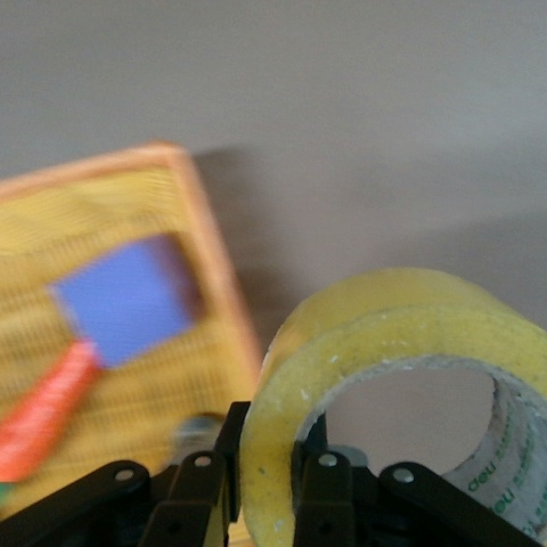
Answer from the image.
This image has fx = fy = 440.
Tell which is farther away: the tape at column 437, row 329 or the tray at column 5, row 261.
tray
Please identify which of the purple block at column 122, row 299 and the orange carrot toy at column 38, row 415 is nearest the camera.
purple block
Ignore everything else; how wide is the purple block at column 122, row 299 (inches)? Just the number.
2.9
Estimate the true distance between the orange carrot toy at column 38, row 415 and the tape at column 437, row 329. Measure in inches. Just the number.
12.0
